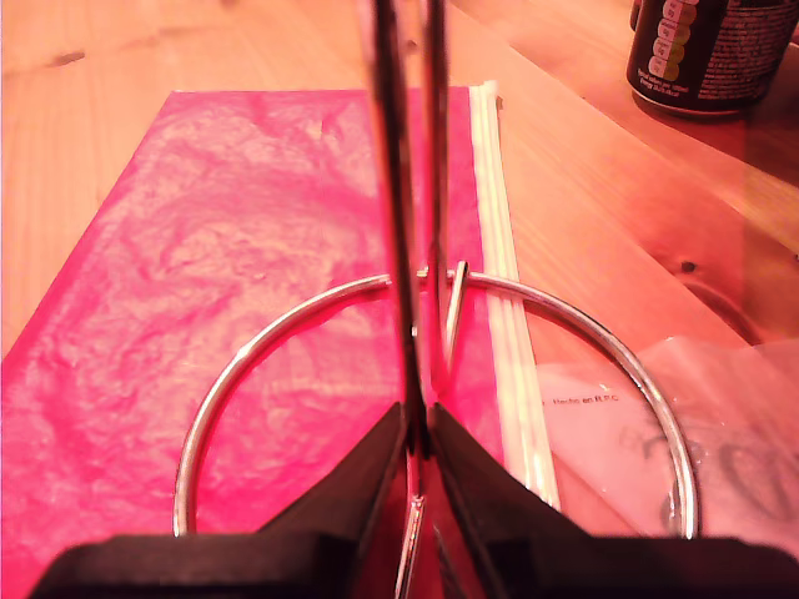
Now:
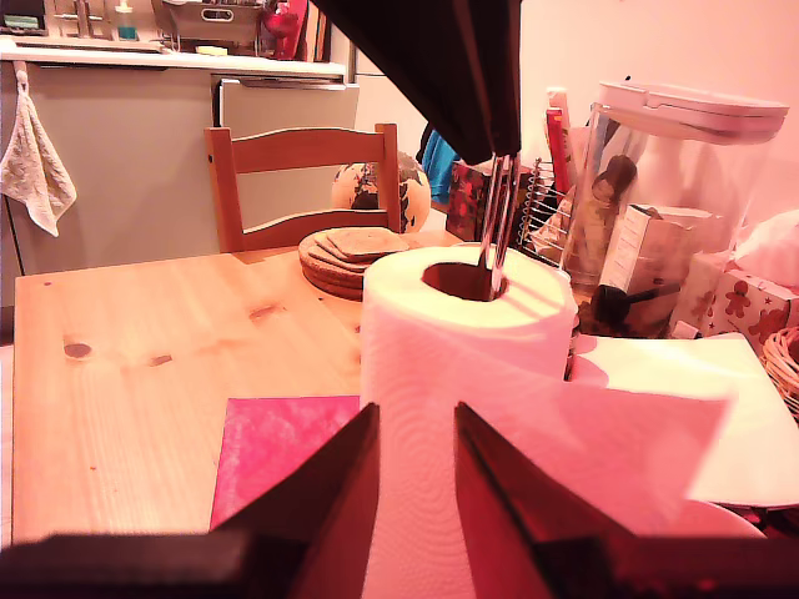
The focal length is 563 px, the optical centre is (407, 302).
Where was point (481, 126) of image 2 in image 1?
moved
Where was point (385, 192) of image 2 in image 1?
out of view
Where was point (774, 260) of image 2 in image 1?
out of view
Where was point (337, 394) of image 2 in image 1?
[335, 93]
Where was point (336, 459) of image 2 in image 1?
on the gripper
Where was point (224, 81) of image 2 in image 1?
out of view
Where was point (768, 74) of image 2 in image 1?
out of view
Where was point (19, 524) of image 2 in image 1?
out of view
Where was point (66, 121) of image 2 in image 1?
out of view
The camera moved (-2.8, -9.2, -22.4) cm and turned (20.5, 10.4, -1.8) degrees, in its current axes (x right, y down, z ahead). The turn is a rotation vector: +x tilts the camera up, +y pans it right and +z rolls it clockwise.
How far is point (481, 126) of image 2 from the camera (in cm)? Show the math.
Match in image 1: it moved, so can't triangulate
Depth by eye ≈ 20.5 cm
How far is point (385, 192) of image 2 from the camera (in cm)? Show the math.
Match in image 1: out of view, so can't triangulate
Depth by eye ≈ 103.5 cm
